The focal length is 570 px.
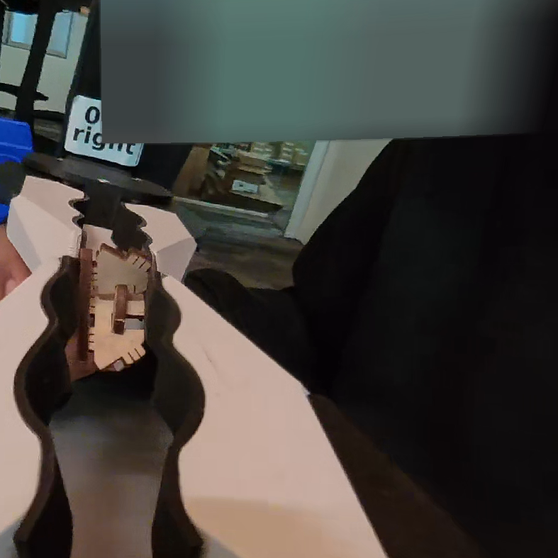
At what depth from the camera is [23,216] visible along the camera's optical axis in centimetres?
17.8

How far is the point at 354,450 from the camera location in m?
0.087

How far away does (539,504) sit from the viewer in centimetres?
23.3

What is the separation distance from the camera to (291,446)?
8.5 centimetres

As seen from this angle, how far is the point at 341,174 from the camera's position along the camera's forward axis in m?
4.199

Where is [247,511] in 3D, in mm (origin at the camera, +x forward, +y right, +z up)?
(73, -5, -30)

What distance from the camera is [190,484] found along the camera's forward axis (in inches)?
2.94

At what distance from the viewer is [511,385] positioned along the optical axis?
25.9cm

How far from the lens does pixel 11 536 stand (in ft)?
0.200

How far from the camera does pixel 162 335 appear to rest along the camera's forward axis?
0.124 meters
